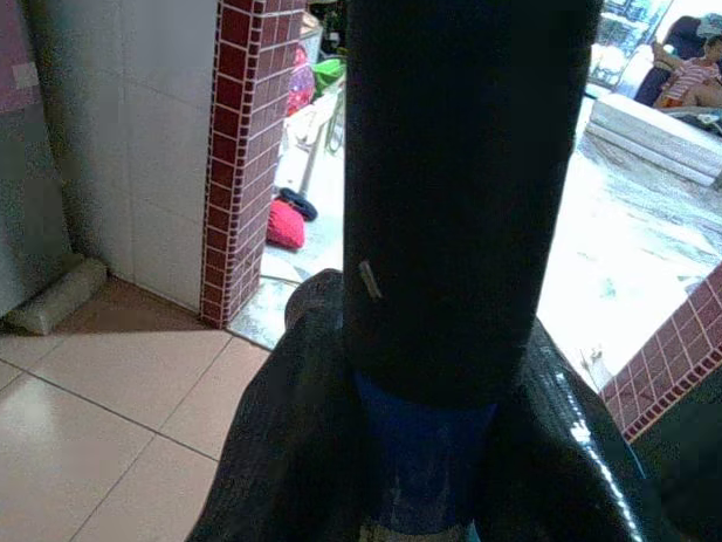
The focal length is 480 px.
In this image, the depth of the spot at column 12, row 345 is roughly 0.94 m.
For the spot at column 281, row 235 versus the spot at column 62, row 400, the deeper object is the spot at column 281, row 235.
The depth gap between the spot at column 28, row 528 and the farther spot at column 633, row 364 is 0.26 m.
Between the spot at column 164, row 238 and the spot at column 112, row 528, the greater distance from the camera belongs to the spot at column 164, row 238.
